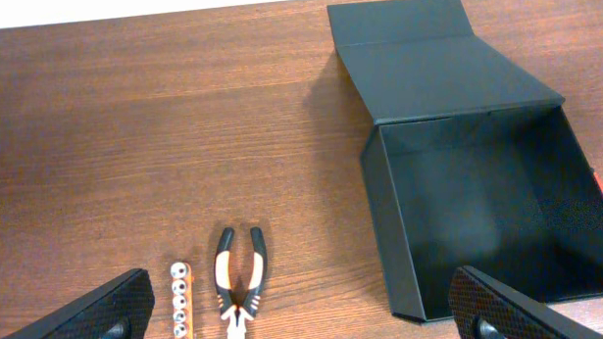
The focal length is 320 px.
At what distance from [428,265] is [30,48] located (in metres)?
0.59

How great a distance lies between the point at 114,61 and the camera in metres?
0.44

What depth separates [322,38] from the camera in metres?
0.45

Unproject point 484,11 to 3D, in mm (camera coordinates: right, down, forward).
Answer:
(277, -239, 476)

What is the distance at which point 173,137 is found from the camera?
0.40 m

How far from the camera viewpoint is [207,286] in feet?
1.09

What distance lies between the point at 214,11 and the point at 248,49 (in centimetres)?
8.9

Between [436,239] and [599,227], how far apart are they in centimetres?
14.3

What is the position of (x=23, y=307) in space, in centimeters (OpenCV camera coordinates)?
(-28.5, 14.1, 32.4)

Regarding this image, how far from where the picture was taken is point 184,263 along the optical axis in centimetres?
32.8

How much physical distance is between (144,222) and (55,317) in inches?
12.59

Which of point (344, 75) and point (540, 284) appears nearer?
point (540, 284)

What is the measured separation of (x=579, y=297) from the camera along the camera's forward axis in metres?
0.27

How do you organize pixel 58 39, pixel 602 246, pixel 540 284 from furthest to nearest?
pixel 58 39 → pixel 540 284 → pixel 602 246

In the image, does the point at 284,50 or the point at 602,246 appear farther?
the point at 284,50

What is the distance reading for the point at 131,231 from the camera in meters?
0.35

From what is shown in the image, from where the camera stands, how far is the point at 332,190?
0.37 metres

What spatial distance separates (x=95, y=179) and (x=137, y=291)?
1.144ft

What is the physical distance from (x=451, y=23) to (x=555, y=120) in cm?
21.7

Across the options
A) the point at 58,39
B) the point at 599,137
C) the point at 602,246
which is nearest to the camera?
the point at 602,246

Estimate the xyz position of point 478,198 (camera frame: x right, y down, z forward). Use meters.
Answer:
(0.208, 0.034, 0.370)

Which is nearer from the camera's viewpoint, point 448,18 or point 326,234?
point 326,234

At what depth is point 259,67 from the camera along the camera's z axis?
1.427ft
